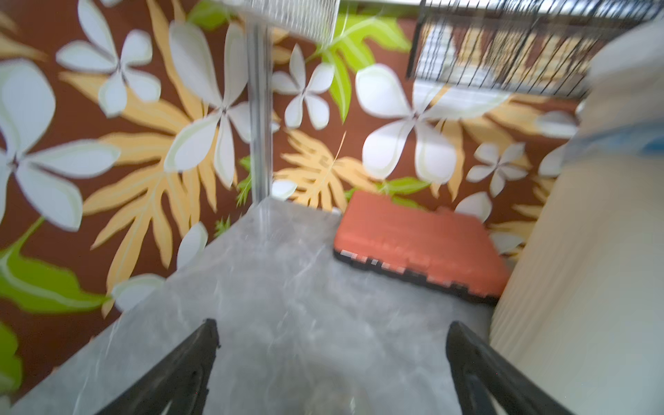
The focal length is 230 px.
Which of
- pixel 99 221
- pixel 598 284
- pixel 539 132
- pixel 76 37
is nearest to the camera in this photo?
pixel 598 284

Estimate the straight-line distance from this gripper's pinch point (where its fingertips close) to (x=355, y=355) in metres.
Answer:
0.212

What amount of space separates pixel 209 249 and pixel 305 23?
13.63 inches

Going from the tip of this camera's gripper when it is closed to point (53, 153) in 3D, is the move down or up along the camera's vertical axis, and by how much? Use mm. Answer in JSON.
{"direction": "up", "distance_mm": 97}

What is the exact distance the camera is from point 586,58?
13.66 inches

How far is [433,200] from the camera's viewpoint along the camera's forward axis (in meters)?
0.499

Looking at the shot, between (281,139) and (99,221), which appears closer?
(99,221)

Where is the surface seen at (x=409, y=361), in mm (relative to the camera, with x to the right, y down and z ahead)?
(92, 170, 273)

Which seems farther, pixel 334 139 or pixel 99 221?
pixel 334 139

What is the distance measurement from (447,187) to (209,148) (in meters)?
0.463

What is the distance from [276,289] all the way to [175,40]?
343 millimetres

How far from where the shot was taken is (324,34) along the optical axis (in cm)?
36.0

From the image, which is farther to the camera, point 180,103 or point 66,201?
point 180,103

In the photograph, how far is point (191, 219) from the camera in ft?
1.329

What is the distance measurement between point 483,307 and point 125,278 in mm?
510

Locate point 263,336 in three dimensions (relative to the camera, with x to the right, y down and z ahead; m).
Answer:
(-0.080, 0.146, 0.278)

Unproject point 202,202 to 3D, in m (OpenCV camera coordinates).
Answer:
(-0.232, -0.005, 0.424)

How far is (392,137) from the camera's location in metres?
0.472

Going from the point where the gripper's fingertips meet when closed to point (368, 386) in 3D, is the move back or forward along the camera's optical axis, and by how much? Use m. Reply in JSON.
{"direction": "forward", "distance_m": 0.152}

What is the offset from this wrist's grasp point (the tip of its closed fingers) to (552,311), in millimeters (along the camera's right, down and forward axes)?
(175, 27, 89)

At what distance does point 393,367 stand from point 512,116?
1.382 feet

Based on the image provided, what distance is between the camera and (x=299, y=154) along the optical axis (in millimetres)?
544

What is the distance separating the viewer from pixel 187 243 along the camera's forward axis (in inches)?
16.18

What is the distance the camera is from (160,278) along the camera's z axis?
14.56 inches

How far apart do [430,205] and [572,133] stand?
0.247 m

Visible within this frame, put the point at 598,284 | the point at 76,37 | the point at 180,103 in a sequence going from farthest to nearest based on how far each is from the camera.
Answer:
1. the point at 180,103
2. the point at 76,37
3. the point at 598,284

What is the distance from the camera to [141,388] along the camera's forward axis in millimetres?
65
